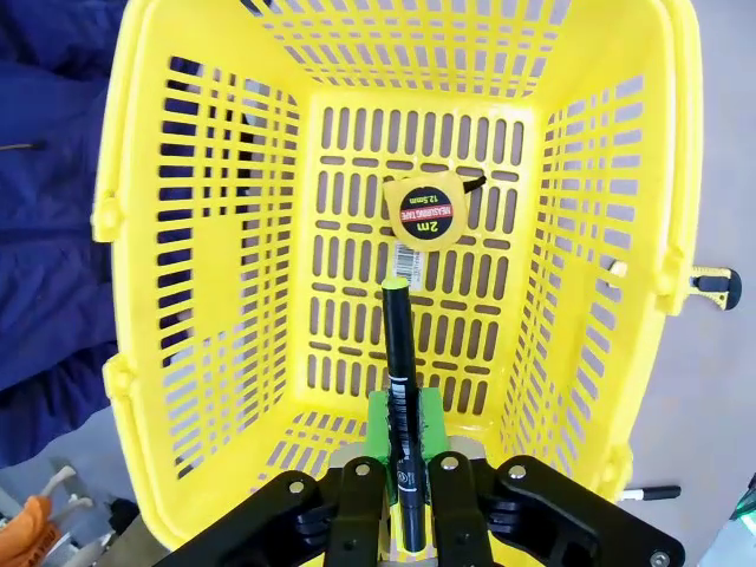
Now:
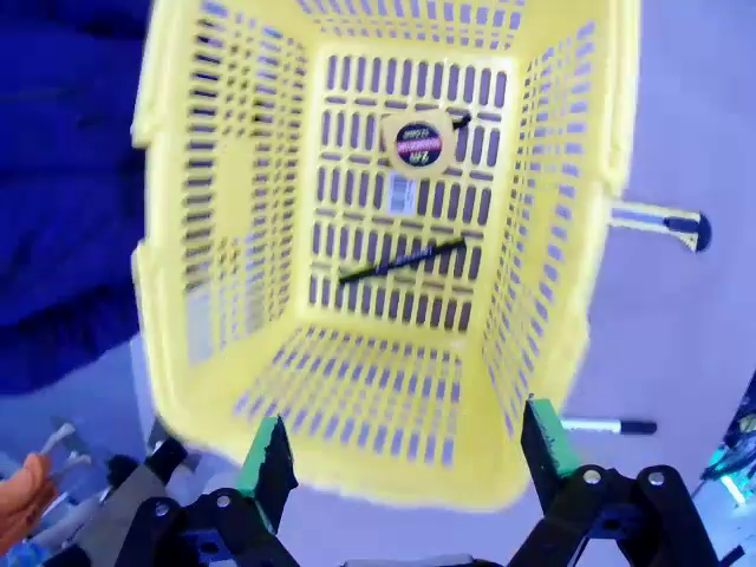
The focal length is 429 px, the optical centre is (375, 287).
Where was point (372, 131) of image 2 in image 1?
[374, 196]
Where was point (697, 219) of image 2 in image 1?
[728, 275]
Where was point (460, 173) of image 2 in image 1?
[473, 241]
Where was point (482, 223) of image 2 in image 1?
[498, 297]
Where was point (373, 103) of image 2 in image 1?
[374, 163]
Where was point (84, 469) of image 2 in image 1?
[85, 512]
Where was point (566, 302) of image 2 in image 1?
[607, 425]
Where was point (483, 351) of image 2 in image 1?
[502, 438]
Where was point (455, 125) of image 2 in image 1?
[467, 188]
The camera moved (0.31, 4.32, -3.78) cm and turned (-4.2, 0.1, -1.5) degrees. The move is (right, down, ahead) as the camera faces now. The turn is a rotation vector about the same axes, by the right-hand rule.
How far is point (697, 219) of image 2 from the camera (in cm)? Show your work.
In image 1: (728, 275)
Lens distortion: too large to triangulate
Estimated depth ≈ 32.3 cm
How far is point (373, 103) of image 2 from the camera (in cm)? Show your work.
In image 1: (374, 163)
Lens distortion: too large to triangulate
Estimated depth ≈ 36.2 cm
